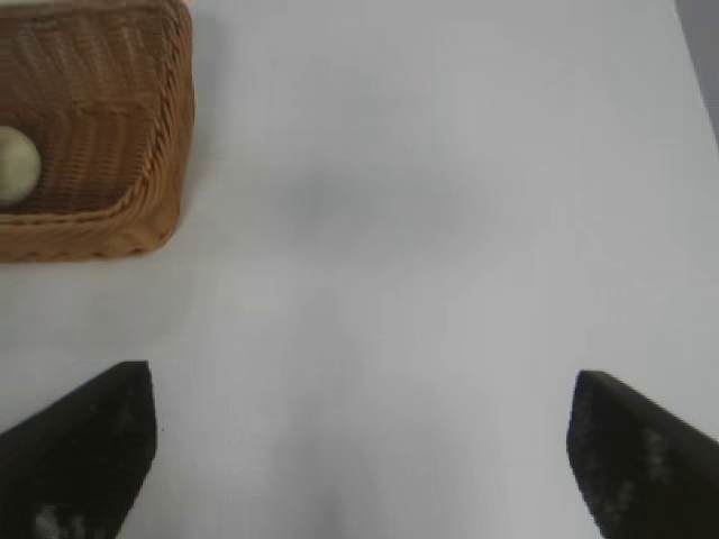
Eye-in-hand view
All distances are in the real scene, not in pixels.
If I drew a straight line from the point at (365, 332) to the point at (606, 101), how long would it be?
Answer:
26.7 centimeters
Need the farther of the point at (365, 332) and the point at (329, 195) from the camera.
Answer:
the point at (329, 195)
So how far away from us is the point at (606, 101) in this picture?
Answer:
45.0 centimeters
